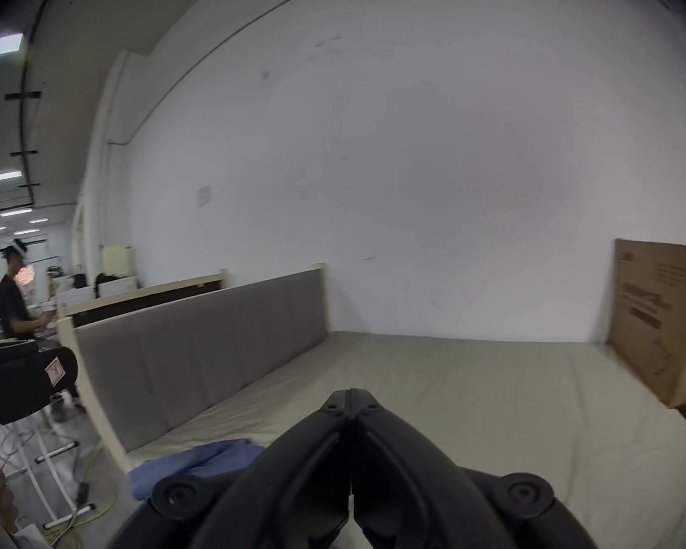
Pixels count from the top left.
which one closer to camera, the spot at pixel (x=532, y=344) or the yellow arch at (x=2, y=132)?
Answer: There isn't a yellow arch in this view.
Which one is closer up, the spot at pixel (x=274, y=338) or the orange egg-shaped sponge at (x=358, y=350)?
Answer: I can't see the orange egg-shaped sponge here.
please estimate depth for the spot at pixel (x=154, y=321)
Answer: The camera's distance to the spot at pixel (x=154, y=321) comes out to 53.5 cm.
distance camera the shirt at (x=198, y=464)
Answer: The camera sees the shirt at (x=198, y=464) at a depth of 39.4 cm.
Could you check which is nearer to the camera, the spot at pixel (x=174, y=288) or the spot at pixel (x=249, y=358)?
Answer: In the comparison between the spot at pixel (x=174, y=288) and the spot at pixel (x=249, y=358), the closer to the camera is the spot at pixel (x=249, y=358).
